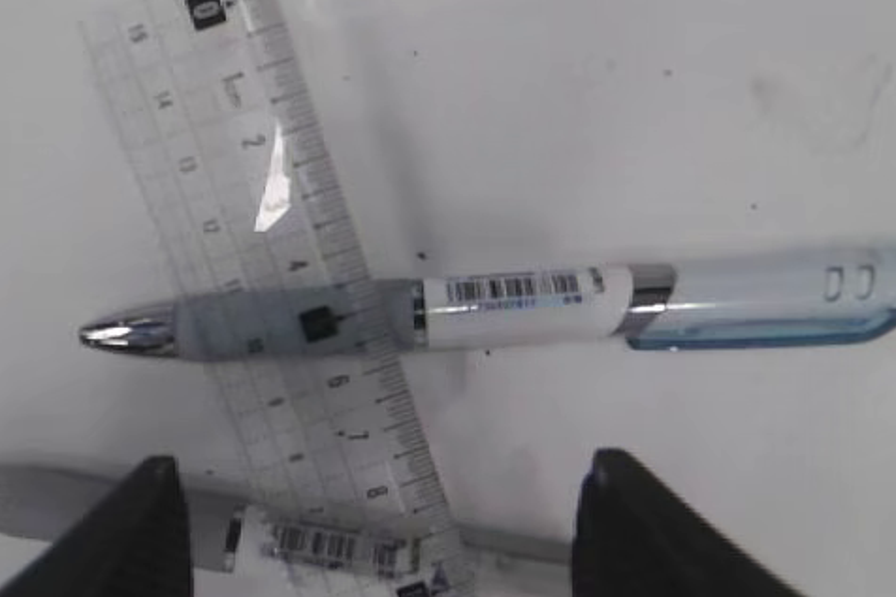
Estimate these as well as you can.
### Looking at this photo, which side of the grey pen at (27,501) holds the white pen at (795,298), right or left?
Right

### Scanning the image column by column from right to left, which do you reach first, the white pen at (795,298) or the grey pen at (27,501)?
The white pen

